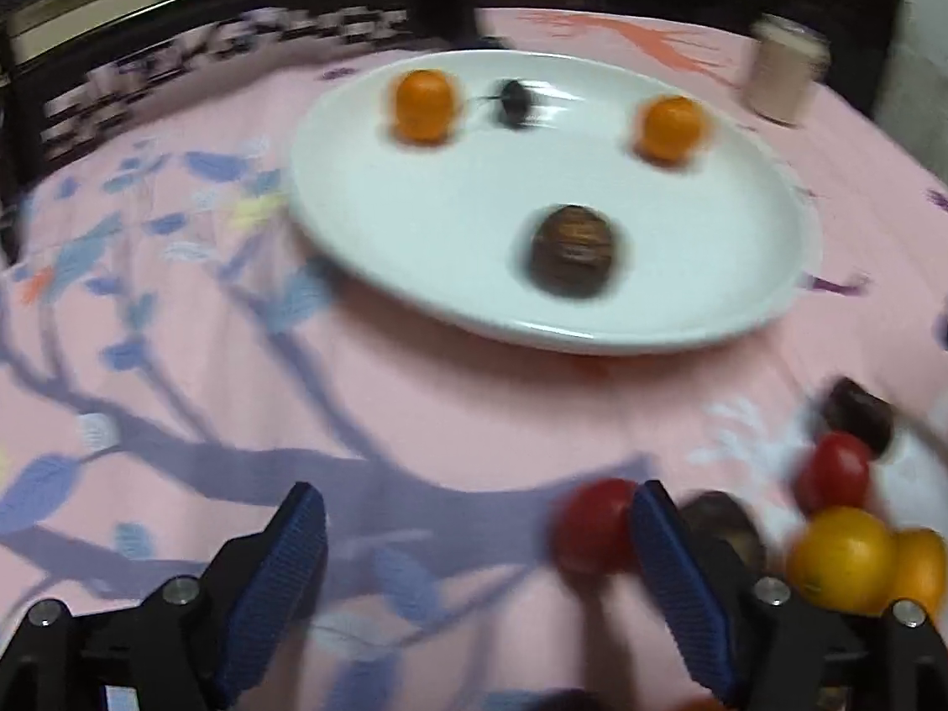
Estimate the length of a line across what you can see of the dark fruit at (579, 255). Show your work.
Physical span ≈ 3.5 cm
Edge pixels: (531, 235), (613, 270)
Span in the image = √((613 − 531)² + (270 − 235)²) = 89 px
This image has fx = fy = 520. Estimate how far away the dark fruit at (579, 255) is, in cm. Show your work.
Depth = focal length × physical span ÷ span in the image = 520 × 3.5 ÷ 89 = 20.4 cm
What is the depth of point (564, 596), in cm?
13.7
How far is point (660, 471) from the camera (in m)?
0.163
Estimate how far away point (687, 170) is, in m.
0.272
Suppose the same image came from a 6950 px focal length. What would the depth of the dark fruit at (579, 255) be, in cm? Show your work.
Depth = focal length × physical span ÷ span in the image = 6950 × 3.5 ÷ 89 = 273.3 cm
